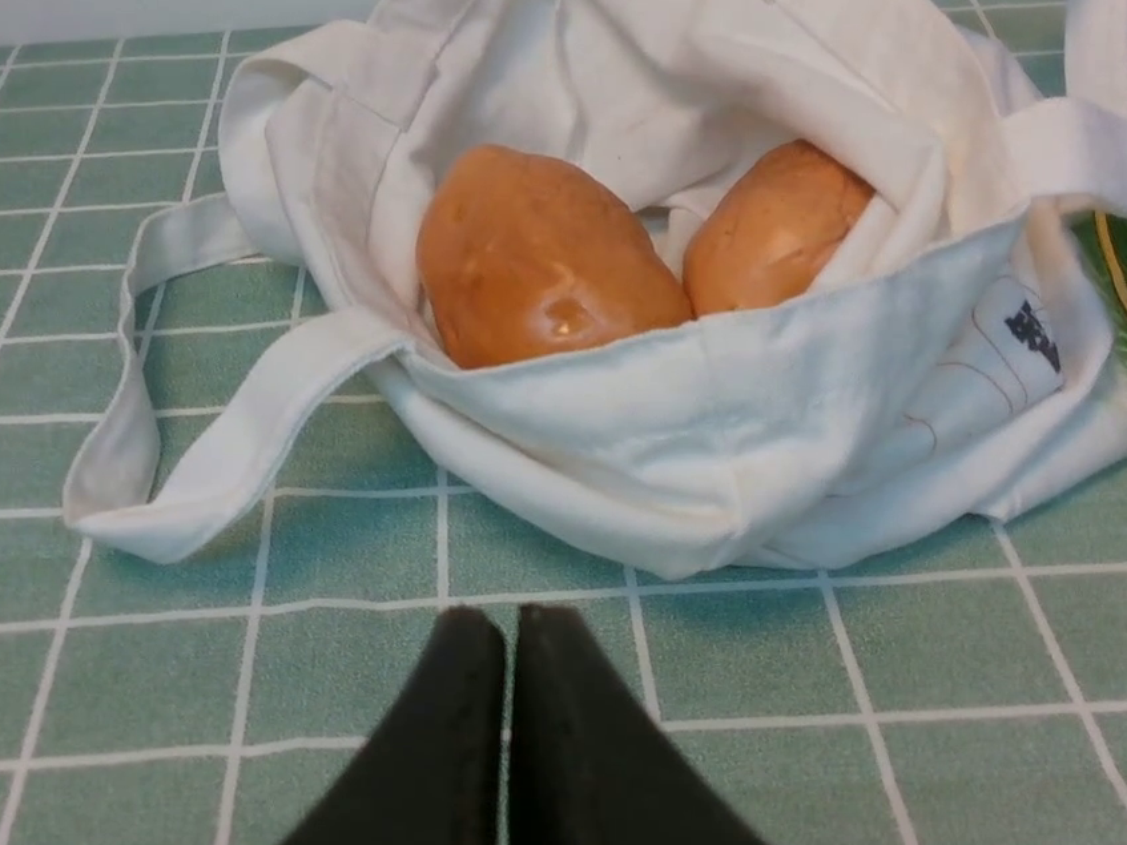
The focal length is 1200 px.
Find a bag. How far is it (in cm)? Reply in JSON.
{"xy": [759, 437], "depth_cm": 25.1}
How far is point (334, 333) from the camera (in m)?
0.282
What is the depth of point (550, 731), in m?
0.091
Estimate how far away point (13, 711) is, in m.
0.279
